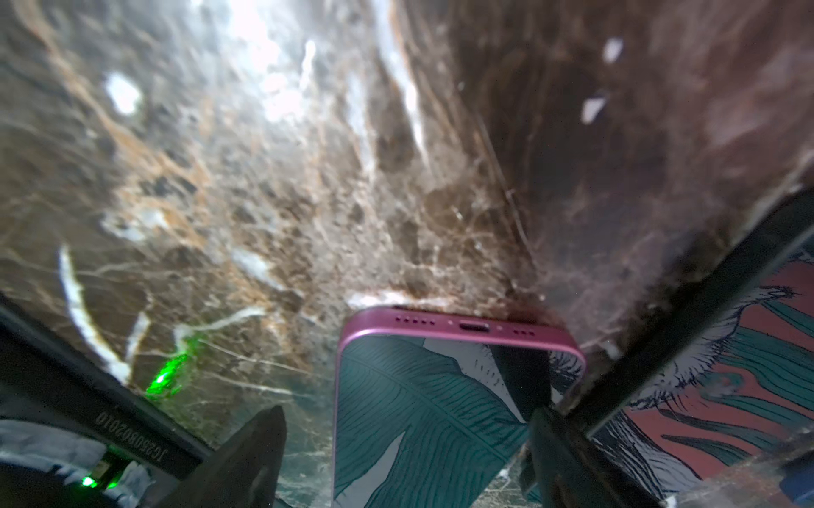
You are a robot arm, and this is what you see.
Q: how far are the fingertips from the pink-framed phone at pixel x=374, y=321?
Answer:
0.041 m.
how much do i slide the jaws over and up or down so they're lined up on the pink phone at pixel x=445, y=382
Answer:
Right 0.012 m; up 0.019 m.
How far does the port at pixel x=473, y=327 sit to either side of the jaws?
Answer:
Right 0.018 m.
The port at pixel x=473, y=327: how far above or below the gripper axis, as the wrist camera sees it?
Answer:
Up 0.038 m.
